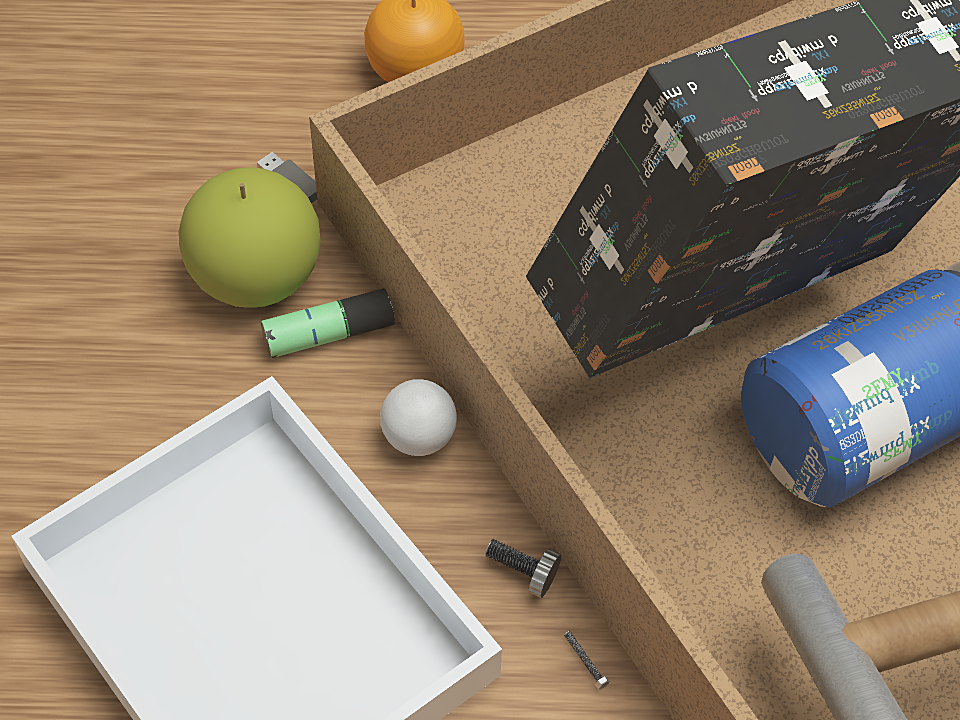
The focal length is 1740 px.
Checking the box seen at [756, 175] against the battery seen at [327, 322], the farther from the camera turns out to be the battery.
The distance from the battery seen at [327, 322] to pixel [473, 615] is 195mm.
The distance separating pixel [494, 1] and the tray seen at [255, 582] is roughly 425mm.
